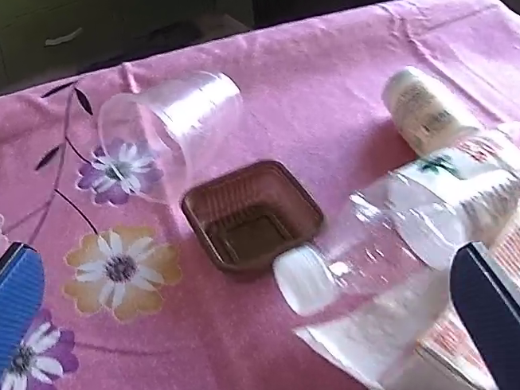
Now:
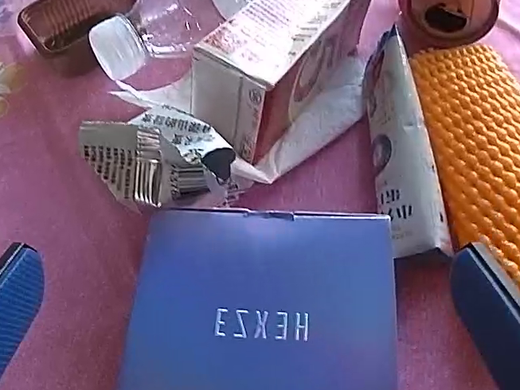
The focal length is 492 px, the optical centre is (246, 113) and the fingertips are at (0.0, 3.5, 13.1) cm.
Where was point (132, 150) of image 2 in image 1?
out of view
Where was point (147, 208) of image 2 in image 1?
out of view
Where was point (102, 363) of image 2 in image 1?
out of view
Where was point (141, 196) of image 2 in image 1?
out of view
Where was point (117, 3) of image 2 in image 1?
[289, 199]
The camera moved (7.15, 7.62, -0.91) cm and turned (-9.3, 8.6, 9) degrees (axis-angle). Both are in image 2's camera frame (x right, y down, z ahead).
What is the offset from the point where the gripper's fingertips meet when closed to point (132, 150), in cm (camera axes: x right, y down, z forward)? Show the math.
Same point in image 1: out of view, so can't triangulate
Estimated depth ≈ 16.7 cm
Right of the camera = (x − centre x) × depth / focal length = (132 − 246) × 16.7 / 492 = -3.9 cm
Down from the camera = (y − centre y) × depth / focal length = (150 − 113) × 16.7 / 492 = 1.3 cm
From the fingertips = (right, down, depth) − fingertips = (-3.9, 1.3, 16.7) − (0.0, 3.5, 13.1) = (-3.9, -2.2, 3.6) cm
If I closed now, would that point be between the fingertips? no
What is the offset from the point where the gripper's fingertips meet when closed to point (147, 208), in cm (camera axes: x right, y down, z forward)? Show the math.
Same point in image 1: out of view, so can't triangulate
Estimated depth ≈ 16.6 cm
Right of the camera = (x − centre x) × depth / focal length = (147 − 246) × 16.6 / 492 = -3.3 cm
Down from the camera = (y − centre y) × depth / focal length = (208 − 113) × 16.6 / 492 = 3.2 cm
From the fingertips = (right, down, depth) − fingertips = (-3.3, 3.2, 16.6) − (0.0, 3.5, 13.1) = (-3.3, -0.3, 3.5) cm
If I closed now, would that point be between the fingertips? no
